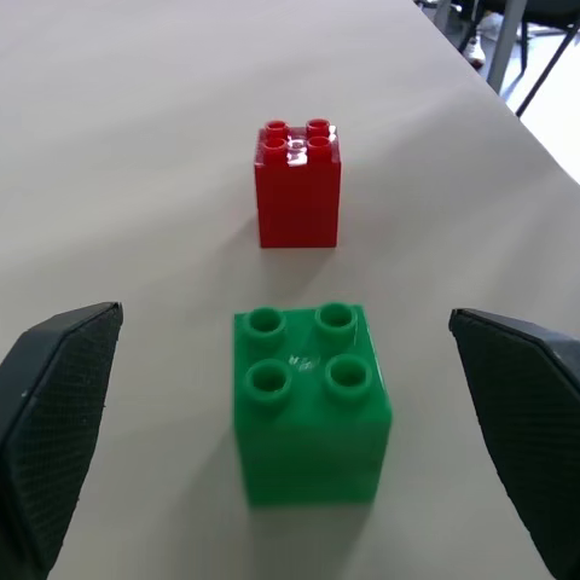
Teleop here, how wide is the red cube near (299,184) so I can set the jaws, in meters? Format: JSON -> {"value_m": 0.030}
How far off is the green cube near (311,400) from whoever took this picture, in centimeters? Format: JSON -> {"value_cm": 9.5}
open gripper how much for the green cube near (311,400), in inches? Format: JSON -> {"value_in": 1.2}
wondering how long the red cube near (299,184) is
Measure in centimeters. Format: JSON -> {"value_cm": 4.6}
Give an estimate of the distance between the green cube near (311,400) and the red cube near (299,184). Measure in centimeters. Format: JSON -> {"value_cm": 9.7}
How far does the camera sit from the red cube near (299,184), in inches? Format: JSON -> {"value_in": 6.7}
